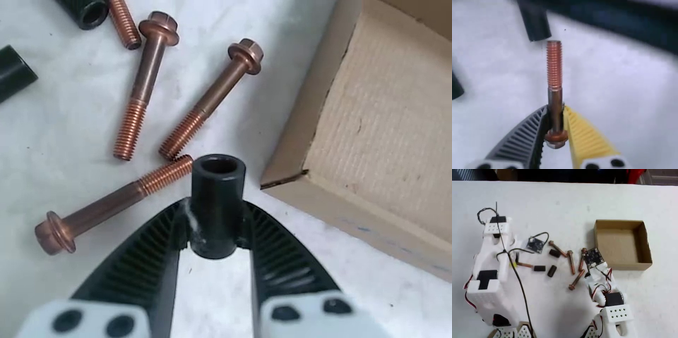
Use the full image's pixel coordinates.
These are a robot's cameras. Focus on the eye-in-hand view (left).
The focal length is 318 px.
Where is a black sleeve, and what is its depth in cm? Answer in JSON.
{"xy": [216, 205], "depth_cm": 11.9}
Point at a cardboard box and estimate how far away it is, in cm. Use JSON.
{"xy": [381, 120], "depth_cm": 21.6}
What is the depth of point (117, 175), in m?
0.171
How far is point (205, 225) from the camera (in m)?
0.123
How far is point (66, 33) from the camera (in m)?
0.177
